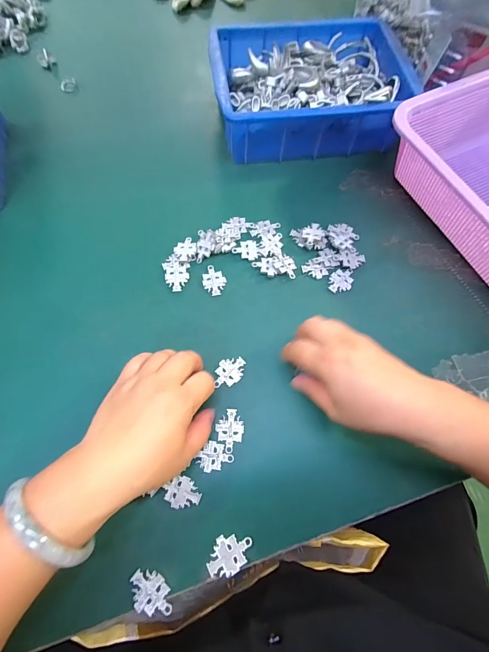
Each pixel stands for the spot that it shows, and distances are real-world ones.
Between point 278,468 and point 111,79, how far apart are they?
58.8 centimetres

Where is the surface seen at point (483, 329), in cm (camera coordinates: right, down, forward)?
(25.8, 0.4, 34.4)

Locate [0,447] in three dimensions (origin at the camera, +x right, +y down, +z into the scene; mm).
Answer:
(-216, 107, 281)

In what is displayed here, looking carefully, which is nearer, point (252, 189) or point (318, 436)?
point (318, 436)

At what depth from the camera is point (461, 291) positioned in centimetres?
36.0

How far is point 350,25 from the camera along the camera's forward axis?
1.390ft

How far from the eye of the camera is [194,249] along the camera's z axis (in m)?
0.36

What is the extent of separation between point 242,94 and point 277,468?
17.73 inches

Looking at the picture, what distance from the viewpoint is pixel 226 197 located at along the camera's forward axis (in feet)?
1.34

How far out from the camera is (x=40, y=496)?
19.6cm

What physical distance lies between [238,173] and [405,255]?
23.9 cm

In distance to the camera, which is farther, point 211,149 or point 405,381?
point 211,149

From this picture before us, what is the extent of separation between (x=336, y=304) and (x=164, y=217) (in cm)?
23.0

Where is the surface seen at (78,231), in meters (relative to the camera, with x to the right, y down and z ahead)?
(-0.195, -0.111, 0.374)

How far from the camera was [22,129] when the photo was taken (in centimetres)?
42.7

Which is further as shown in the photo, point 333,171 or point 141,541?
point 333,171

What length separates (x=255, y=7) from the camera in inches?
22.11

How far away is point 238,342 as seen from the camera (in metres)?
0.33

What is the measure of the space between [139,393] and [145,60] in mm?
552

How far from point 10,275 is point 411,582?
0.59m

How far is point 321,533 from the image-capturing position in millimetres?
268

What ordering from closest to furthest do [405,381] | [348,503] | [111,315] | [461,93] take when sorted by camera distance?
[405,381]
[348,503]
[111,315]
[461,93]

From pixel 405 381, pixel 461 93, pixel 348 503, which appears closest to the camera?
pixel 405 381
